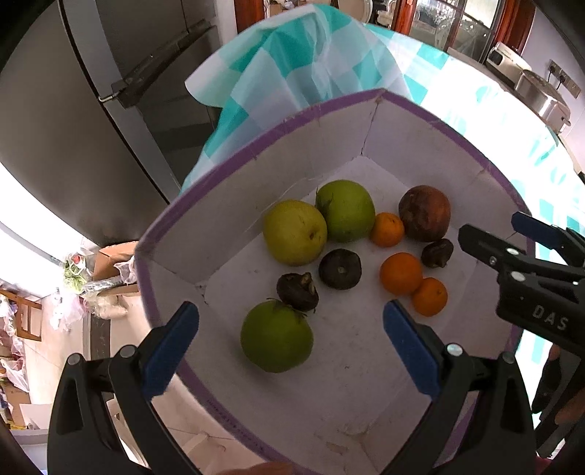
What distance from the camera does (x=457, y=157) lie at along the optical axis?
19.9 cm

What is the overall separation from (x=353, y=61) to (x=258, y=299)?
31.5cm

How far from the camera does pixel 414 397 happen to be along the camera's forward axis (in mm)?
157

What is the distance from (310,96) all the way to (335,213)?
0.14 meters

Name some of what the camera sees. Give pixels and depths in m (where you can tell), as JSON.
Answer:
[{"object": "brown apple", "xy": [424, 212], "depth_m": 0.208}, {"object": "yellow-green pear", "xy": [294, 232], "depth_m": 0.190}, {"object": "grey refrigerator", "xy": [91, 109]}]

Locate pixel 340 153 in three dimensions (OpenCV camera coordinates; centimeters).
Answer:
(6.2, -11.0, 26.4)

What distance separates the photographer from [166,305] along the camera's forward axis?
126 mm

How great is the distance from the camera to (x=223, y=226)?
192mm

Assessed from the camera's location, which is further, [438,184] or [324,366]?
[438,184]

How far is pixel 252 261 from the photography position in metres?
0.24

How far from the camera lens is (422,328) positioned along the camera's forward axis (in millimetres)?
77

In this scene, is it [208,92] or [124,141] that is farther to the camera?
[124,141]

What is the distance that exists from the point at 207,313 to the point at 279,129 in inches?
7.01

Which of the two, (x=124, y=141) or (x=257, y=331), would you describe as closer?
(x=257, y=331)

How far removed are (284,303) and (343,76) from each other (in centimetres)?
27.7

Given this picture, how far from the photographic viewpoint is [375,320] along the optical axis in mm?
213

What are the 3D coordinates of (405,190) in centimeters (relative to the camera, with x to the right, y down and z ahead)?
(15.8, -7.0, 28.0)

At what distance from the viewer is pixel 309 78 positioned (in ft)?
0.66
